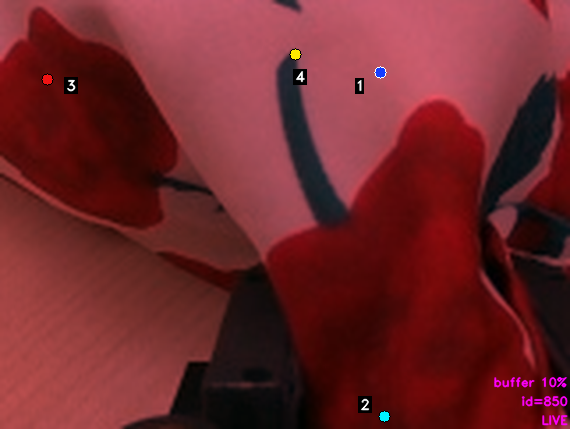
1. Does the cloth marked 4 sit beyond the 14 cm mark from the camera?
no
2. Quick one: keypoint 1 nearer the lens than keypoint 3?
yes
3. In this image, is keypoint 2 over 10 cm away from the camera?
no
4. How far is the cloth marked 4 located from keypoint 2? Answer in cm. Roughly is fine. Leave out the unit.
4
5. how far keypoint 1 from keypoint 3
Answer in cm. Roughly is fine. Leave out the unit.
4
